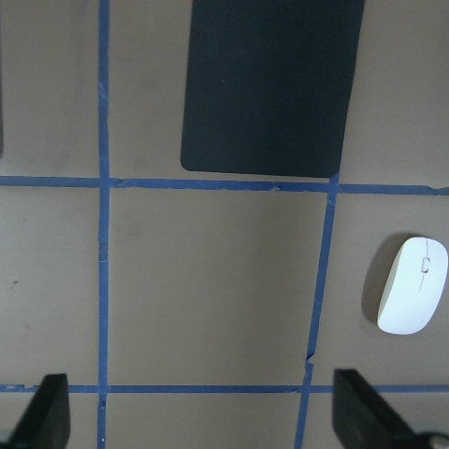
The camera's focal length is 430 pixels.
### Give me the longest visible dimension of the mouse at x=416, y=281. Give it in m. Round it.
0.12 metres.

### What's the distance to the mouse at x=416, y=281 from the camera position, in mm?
467 millimetres.

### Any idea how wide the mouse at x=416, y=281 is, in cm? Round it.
6 centimetres.

